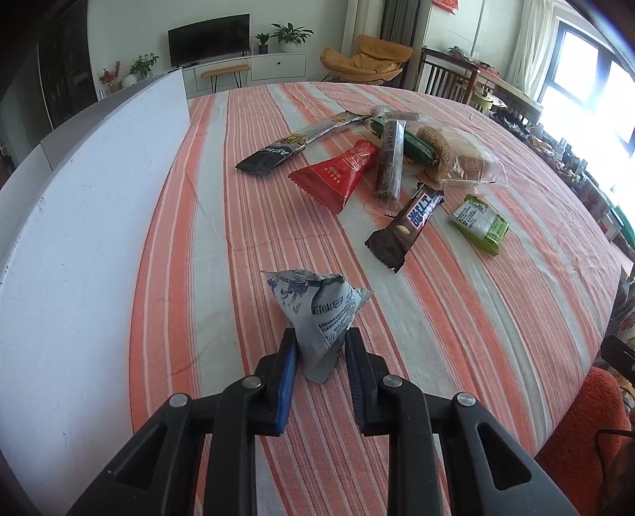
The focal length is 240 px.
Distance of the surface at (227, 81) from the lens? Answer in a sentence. The surface at (227, 81) appears at a camera distance of 70.4 inches.
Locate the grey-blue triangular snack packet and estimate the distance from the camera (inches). (318, 308), 3.8 inches
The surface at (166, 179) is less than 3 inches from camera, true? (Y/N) N
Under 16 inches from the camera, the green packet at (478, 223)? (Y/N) Y
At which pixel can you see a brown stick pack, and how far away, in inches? (389, 161), 7.6 inches
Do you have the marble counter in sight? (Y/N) N
